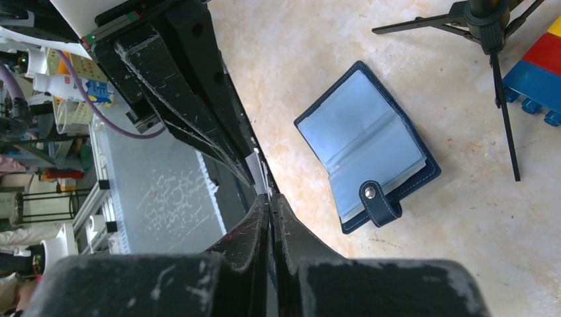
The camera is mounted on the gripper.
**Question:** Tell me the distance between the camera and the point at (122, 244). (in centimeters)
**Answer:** 68.6

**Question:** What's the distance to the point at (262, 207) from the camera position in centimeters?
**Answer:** 11.9

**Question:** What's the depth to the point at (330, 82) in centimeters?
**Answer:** 33.1

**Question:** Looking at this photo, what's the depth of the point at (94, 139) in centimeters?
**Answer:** 84.1

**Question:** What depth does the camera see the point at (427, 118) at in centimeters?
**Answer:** 26.2

